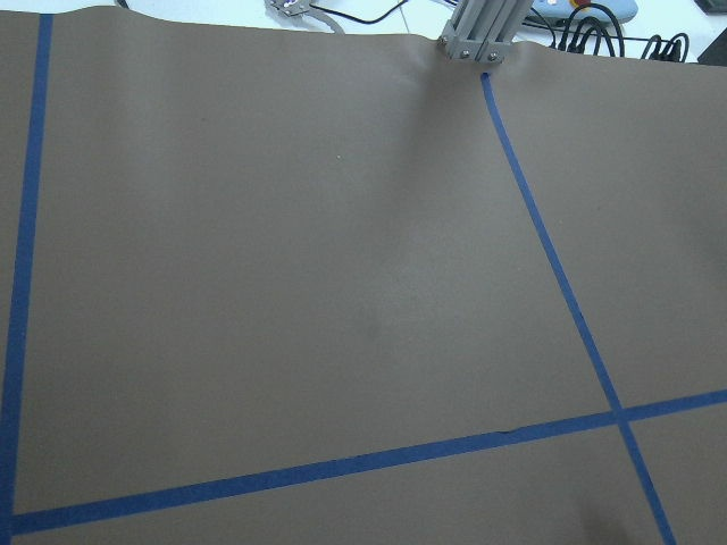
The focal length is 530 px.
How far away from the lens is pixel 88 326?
0.332 meters

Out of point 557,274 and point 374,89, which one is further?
point 374,89

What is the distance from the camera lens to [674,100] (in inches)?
24.02

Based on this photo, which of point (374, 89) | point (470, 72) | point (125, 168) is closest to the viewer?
point (125, 168)

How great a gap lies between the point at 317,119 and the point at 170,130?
12.2cm

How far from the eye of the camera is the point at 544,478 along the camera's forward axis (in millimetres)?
360

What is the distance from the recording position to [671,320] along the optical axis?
0.454m

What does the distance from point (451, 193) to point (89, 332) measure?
0.299 m

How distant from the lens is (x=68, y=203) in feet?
1.202

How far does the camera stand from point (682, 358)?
0.438 meters

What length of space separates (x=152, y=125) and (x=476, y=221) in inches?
10.78

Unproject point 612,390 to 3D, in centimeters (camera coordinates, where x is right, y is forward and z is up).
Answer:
(19.2, 40.7, -8.9)

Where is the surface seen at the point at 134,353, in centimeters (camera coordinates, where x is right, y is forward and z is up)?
(-14.4, 33.1, -5.0)

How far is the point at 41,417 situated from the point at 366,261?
0.764ft

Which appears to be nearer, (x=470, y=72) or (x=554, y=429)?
(x=554, y=429)

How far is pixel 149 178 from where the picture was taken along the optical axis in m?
0.391

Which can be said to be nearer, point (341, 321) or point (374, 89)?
point (341, 321)

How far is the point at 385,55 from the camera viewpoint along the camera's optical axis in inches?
20.44

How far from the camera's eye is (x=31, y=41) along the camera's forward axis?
0.423 m

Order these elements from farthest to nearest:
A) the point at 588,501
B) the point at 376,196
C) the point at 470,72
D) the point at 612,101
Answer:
the point at 612,101 > the point at 470,72 > the point at 376,196 > the point at 588,501

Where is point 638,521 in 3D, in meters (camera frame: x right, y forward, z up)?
(0.190, 0.362, -0.171)

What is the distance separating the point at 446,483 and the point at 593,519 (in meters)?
0.106

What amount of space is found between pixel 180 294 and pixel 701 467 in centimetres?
40.2
